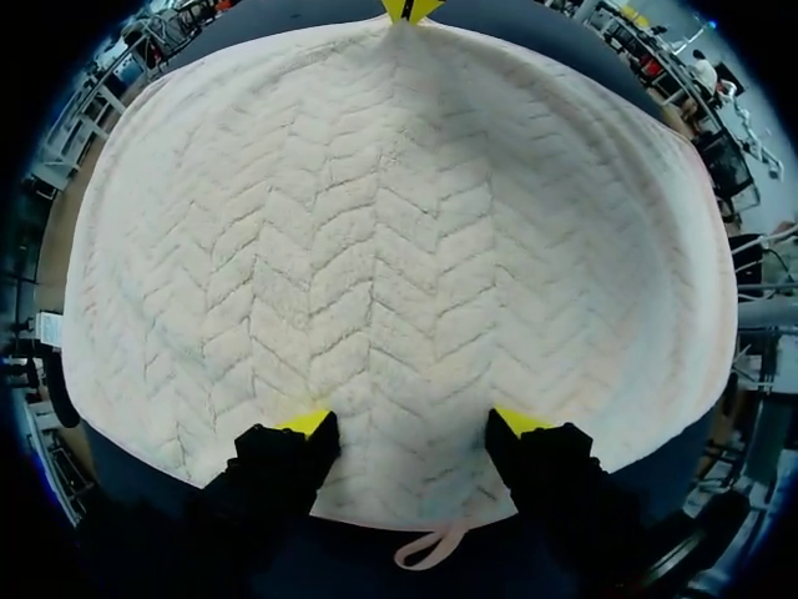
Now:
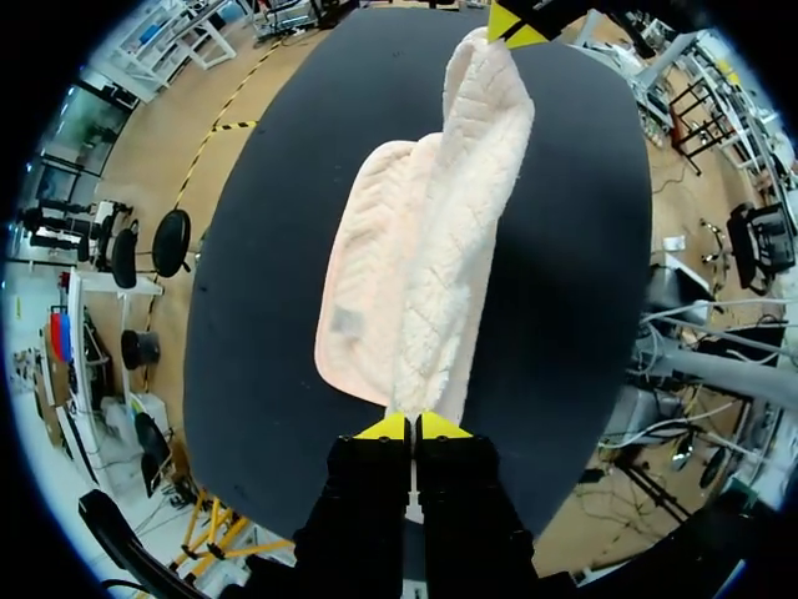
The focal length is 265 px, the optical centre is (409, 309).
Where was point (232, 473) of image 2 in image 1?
out of view
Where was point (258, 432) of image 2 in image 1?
out of view
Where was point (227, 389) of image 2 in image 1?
out of view
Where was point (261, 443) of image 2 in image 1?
out of view
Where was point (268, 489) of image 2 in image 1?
out of view
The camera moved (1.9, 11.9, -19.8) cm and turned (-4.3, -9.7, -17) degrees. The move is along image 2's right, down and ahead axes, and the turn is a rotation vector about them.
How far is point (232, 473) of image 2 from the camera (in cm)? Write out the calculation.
Same point in image 1: out of view, so can't triangulate
Estimated depth ≈ 31.5 cm
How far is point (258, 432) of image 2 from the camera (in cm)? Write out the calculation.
Same point in image 1: out of view, so can't triangulate
Estimated depth ≈ 31.0 cm
